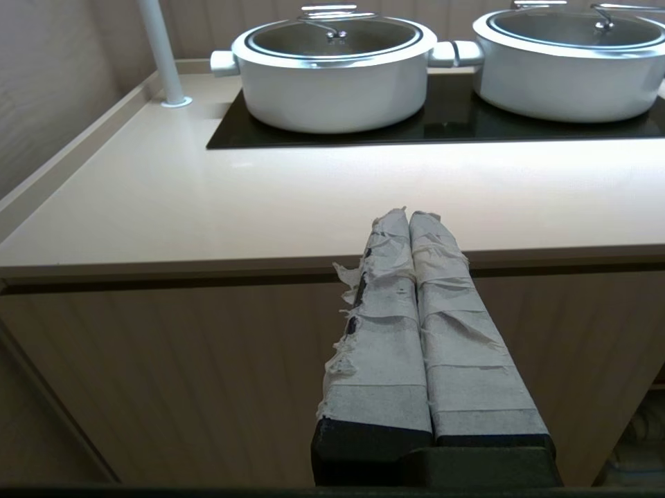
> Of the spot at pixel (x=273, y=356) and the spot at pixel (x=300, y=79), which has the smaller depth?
spot at pixel (x=273, y=356)
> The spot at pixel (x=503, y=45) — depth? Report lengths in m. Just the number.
0.698
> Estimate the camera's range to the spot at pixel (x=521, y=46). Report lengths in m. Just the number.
0.675
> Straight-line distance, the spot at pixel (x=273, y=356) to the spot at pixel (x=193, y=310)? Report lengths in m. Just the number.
0.110
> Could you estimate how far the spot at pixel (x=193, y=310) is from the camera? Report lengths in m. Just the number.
0.515
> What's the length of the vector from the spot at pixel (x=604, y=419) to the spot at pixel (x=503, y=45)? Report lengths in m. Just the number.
0.595
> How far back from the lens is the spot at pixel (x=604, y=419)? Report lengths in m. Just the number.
0.647
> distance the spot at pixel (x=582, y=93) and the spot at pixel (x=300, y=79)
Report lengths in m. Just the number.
0.422
